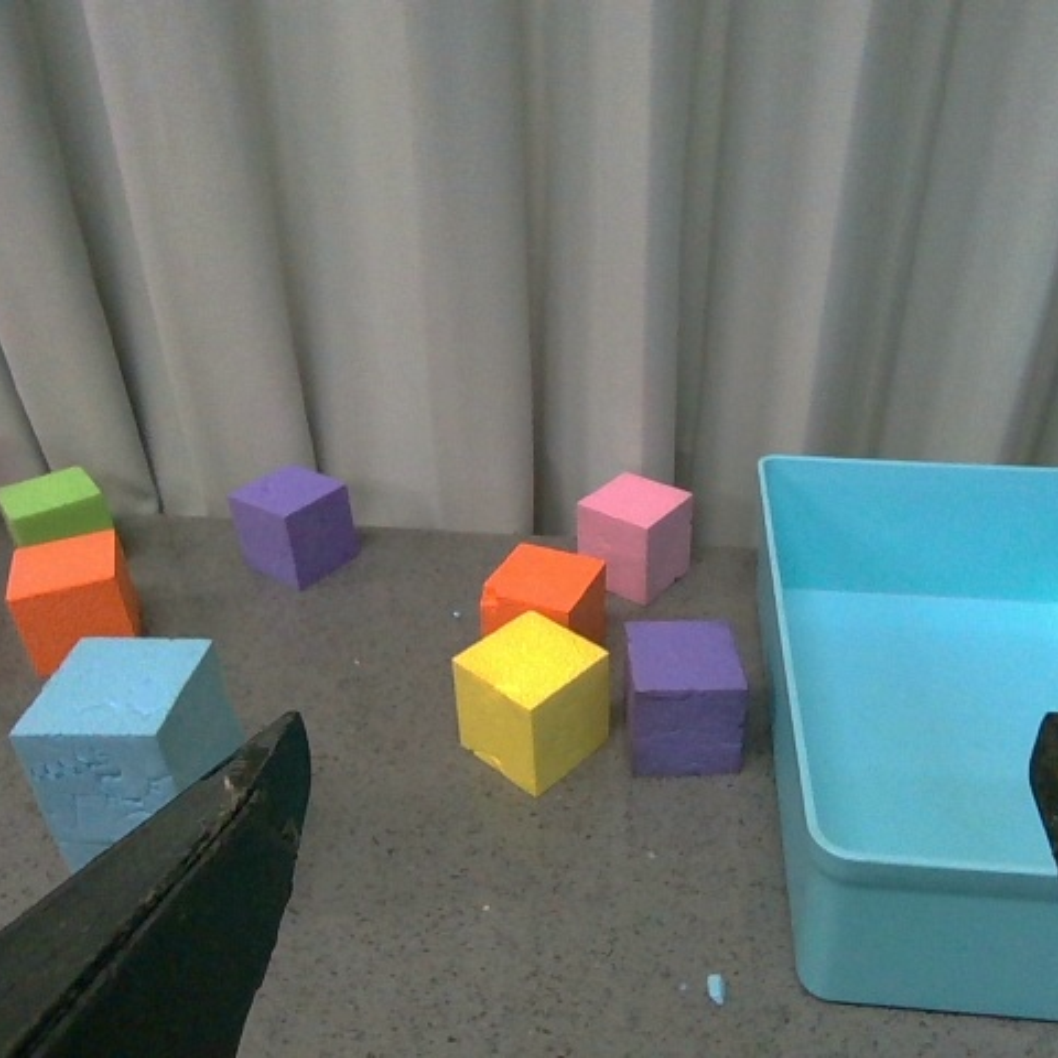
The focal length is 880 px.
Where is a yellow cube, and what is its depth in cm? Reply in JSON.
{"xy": [532, 684], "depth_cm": 44.0}
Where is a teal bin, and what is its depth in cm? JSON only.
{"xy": [948, 605], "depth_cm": 60.7}
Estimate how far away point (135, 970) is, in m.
0.068
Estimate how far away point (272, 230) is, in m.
0.599
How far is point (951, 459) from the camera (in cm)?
65.6
